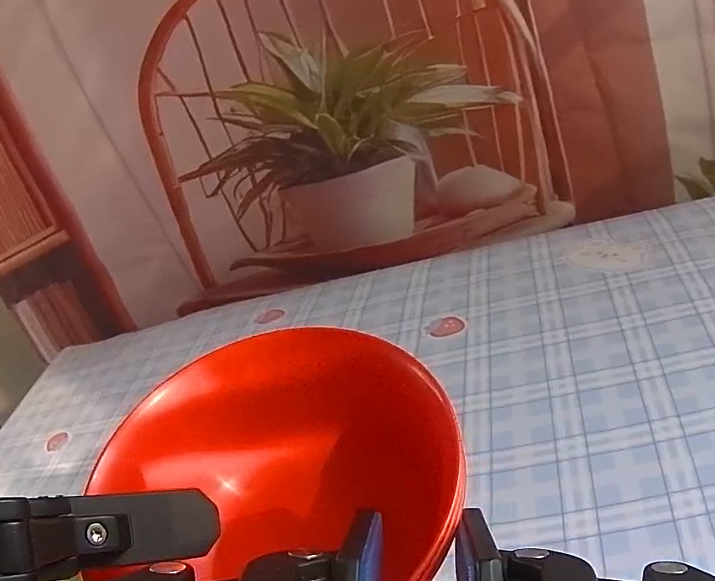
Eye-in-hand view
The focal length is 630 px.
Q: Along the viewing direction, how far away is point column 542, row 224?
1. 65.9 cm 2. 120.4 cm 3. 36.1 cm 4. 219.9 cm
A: 1
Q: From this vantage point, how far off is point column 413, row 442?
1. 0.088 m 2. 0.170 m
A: 2
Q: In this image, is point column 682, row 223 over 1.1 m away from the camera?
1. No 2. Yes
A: 1
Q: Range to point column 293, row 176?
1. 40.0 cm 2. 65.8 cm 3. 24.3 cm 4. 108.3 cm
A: 2
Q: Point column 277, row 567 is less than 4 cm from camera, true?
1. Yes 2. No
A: 2
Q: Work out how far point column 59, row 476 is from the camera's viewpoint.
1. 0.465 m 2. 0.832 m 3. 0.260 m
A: 1
